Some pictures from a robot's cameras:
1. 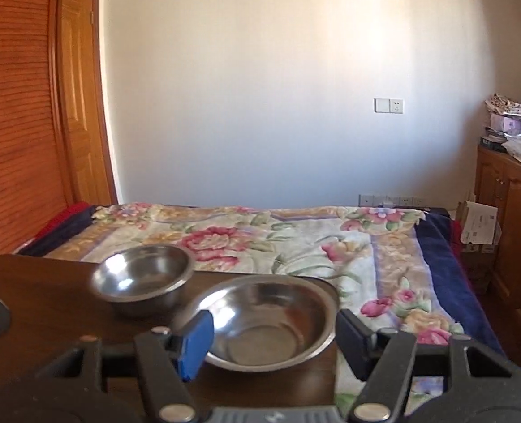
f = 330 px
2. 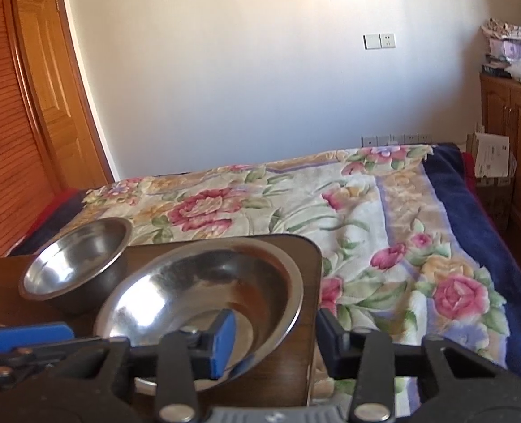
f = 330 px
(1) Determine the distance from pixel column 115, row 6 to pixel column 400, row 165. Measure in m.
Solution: 2.05 m
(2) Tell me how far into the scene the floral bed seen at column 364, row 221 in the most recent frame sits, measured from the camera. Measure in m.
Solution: 0.81 m
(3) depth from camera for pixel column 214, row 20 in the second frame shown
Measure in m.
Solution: 1.74 m
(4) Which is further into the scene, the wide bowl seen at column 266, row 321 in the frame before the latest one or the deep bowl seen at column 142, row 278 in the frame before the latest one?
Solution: the deep bowl
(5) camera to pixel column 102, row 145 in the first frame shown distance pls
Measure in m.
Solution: 2.24 m
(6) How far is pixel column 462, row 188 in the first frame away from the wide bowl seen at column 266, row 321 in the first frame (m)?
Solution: 2.00 m
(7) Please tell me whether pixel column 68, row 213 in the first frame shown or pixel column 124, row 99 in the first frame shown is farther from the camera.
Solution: pixel column 124, row 99 in the first frame shown
